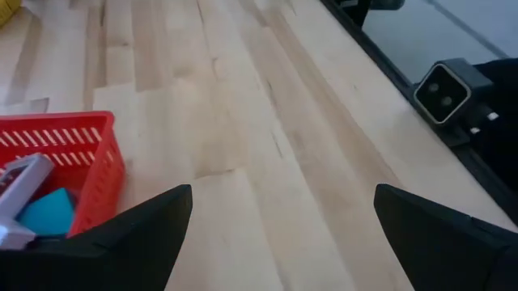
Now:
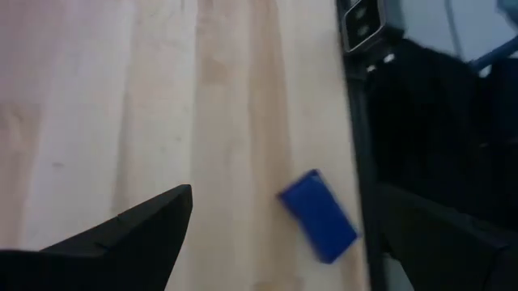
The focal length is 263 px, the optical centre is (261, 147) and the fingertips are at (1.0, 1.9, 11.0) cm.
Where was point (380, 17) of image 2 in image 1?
[462, 84]
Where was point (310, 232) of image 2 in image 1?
out of view
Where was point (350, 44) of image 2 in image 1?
[434, 116]
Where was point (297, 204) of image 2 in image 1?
out of view
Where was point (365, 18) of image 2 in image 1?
[441, 90]
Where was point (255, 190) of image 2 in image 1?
out of view
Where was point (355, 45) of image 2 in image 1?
[446, 116]
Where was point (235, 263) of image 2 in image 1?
out of view
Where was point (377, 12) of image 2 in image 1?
[456, 81]
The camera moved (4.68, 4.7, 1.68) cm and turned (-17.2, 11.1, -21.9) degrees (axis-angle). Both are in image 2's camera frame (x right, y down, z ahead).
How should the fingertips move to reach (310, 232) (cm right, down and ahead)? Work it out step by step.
In image 1: out of view, so can't triangulate
Depth ≈ 18.4 cm
Right of the camera = (x − centre x) × depth ÷ focal length = (310 − 261) × 18.4 ÷ 263 = 3.4 cm
Down from the camera = (y − centre y) × depth ÷ focal length = (232 − 147) × 18.4 ÷ 263 = 5.9 cm
From the fingertips = (right, down, depth) − fingertips = (3.4, 5.9, 18.4) − (1.0, 1.9, 11.0) = (2.4, 4.0, 7.4) cm
Between the fingers? no
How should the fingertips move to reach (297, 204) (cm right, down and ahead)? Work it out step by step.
In image 1: out of view, so can't triangulate
Depth ≈ 18.6 cm
Right of the camera = (x − centre x) × depth ÷ focal length = (297 − 261) × 18.6 ÷ 263 = 2.5 cm
Down from the camera = (y − centre y) × depth ÷ focal length = (204 − 147) × 18.6 ÷ 263 = 4.0 cm
From the fingertips = (right, down, depth) − fingertips = (2.5, 4.0, 18.6) − (1.0, 1.9, 11.0) = (1.5, 2.1, 7.6) cm
Between the fingers? no
